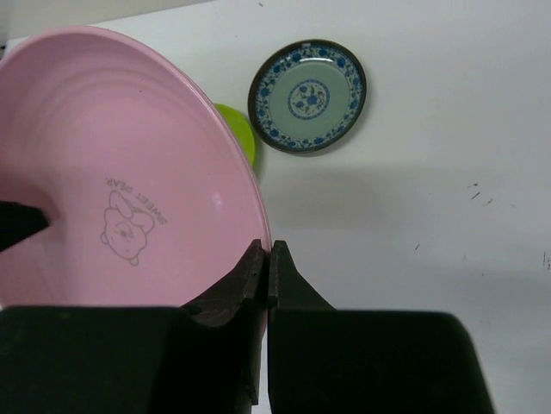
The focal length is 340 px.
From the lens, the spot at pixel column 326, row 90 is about 16.7 inches away.
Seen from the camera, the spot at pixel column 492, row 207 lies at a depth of 13.7 inches.
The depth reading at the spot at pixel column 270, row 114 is 17.4 inches.
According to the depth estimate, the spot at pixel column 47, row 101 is 6.8 inches from the camera.
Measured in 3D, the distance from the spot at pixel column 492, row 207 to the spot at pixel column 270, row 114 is 11.0 inches.
